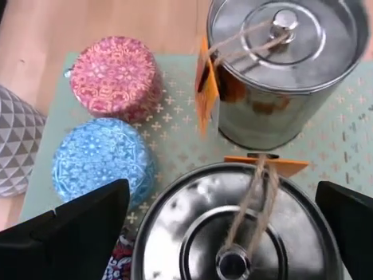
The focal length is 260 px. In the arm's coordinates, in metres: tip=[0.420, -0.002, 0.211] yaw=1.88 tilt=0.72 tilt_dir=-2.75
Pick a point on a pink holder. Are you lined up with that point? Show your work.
Pink holder: at (115, 76)
Going straight down, the gripper lands at: (221, 190)
Gap right in the picture ≈ -0.070 m
Gap up in the picture ≈ 0.089 m
Picture right, in the arm's axes = (cos(yaw), sin(yaw)) = (cos(1.88), sin(1.88)) = (-0.304, 0.953)
Picture up, in the arm's axes = (-sin(yaw), cos(yaw)) = (-0.953, -0.304)
Move = gap right · picture right + gap up · picture up = -0.070 · (-0.304, 0.953) + 0.089 · (-0.953, -0.304) = (-0.064, -0.094) m
New position = tip + move = (0.420, -0.002) + (-0.064, -0.094) = (0.356, -0.096) m
Distance to move = √((-0.064)² + (-0.094)²) = 0.114 m
Lined up (within 0.02 m)? 0.114 ≥ 0.02, so no
